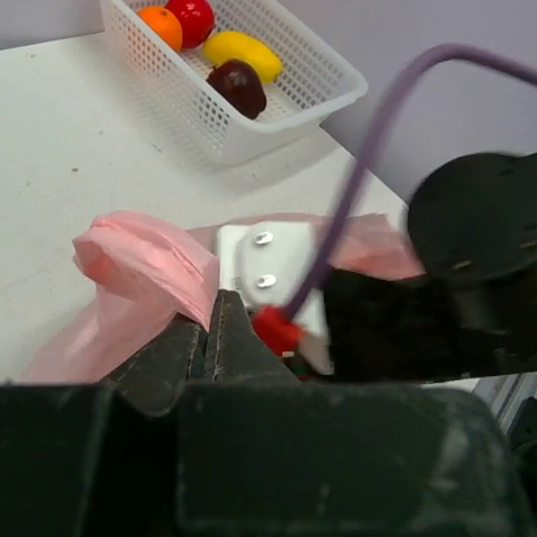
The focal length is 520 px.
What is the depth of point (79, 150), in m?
0.601
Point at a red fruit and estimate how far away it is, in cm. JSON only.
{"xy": [195, 12], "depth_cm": 73.9}
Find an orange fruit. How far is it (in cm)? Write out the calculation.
Position in the image: (162, 21)
Endpoints: (148, 7), (182, 39)
Span in pixels = √((182 − 148)² + (39 − 7)²) = 47 px
Physical span ≈ 6.1 cm
Depth = focal length × physical span / span in pixels = 520 × 6.1 / 47 = 67.5 cm
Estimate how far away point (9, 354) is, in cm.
43.5
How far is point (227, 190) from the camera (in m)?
0.645
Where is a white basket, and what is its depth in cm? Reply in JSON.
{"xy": [316, 84], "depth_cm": 76.4}
